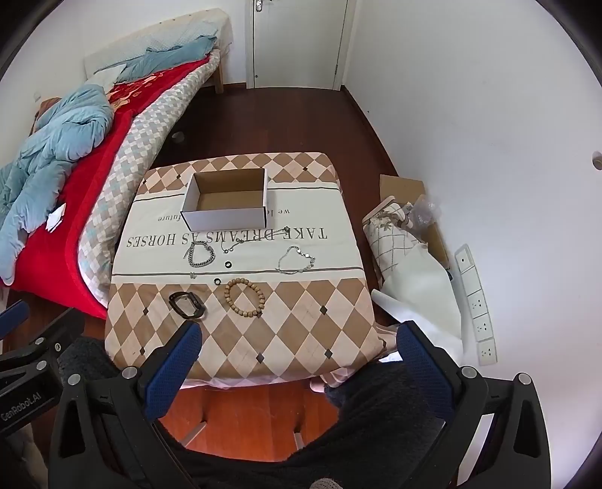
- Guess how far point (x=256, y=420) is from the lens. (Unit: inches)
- 25.5 in.
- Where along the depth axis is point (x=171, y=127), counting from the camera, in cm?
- Looks like 80.0 cm.
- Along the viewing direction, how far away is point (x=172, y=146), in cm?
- Roughly 131.0 cm from the viewpoint.
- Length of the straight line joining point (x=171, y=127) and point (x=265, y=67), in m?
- About 1.476 m.
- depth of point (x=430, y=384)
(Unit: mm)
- About 70 mm.
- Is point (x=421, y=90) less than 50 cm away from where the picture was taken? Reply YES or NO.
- NO
